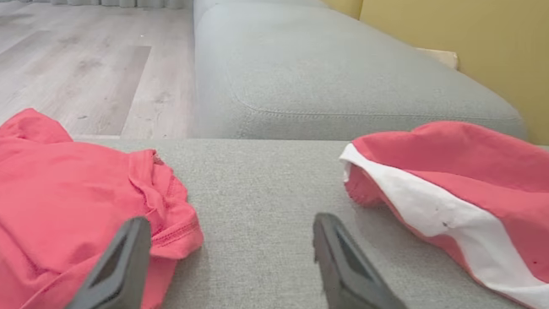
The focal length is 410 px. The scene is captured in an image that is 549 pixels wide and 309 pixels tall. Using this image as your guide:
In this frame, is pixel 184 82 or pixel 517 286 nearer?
pixel 517 286

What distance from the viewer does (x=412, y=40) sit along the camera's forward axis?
51.31 inches

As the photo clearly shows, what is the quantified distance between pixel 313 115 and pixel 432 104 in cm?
21.7

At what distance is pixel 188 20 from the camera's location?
3.089m

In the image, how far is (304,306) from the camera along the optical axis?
0.796ft

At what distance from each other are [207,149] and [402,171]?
217 mm

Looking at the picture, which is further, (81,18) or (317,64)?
(81,18)

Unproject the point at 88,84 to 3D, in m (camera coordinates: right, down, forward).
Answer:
(-0.781, -0.299, 1.688)

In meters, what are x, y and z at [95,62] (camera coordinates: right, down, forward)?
(-0.872, -0.452, 1.967)

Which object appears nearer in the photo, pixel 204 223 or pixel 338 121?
pixel 204 223

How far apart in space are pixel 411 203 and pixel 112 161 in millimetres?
216

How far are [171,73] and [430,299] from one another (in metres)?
1.835

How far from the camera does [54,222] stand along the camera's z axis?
7.68 inches

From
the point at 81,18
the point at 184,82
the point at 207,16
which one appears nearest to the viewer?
the point at 207,16

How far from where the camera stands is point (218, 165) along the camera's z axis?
395mm

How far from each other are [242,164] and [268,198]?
72 mm

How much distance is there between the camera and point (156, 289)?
0.198 metres

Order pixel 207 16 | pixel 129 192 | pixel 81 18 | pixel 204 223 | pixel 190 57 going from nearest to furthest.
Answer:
pixel 129 192, pixel 204 223, pixel 207 16, pixel 190 57, pixel 81 18

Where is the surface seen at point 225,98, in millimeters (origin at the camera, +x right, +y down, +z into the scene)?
(-88, -100, 748)

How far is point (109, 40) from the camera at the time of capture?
2.407 metres

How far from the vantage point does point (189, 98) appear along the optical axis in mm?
1649

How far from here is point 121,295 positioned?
76mm

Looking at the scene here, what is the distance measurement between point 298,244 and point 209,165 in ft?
0.460
